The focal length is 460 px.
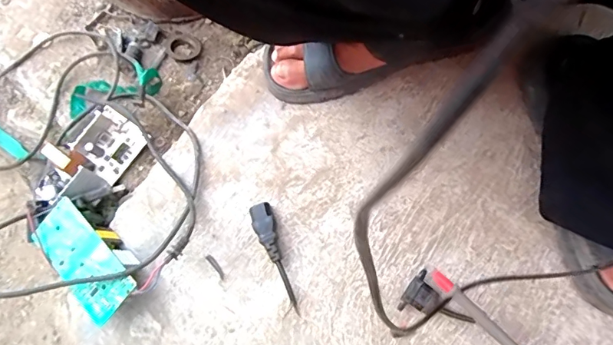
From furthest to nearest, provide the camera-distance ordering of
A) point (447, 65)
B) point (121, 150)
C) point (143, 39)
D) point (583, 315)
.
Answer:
point (143, 39), point (121, 150), point (447, 65), point (583, 315)

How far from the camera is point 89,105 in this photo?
0.630m

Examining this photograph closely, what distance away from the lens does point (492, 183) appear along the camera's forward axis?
492 mm

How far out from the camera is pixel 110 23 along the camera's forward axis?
2.223 feet

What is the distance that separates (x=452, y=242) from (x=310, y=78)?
23.0 cm

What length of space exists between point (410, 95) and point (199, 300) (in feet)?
1.063

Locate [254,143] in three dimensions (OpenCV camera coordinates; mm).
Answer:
(-60, -34, 531)

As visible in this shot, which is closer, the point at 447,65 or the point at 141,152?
the point at 447,65

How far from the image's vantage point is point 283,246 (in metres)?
0.493

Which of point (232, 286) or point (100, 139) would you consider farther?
point (100, 139)

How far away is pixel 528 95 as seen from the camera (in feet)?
1.623

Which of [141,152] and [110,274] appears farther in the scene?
[141,152]

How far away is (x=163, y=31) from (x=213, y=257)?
35.5 centimetres

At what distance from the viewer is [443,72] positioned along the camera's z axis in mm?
521

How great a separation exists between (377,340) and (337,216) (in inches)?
5.12

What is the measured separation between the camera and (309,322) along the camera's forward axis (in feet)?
1.539

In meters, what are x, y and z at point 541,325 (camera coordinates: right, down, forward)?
(0.232, 0.151, 0.456)

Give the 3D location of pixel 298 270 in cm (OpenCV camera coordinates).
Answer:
(-0.8, 10.3, 48.4)

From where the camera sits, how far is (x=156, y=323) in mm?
499

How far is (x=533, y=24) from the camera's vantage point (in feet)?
1.709

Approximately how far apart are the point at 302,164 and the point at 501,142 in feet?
0.714

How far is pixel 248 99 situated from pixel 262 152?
7.1 cm

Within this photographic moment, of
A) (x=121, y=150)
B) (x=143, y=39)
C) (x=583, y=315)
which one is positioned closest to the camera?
(x=583, y=315)
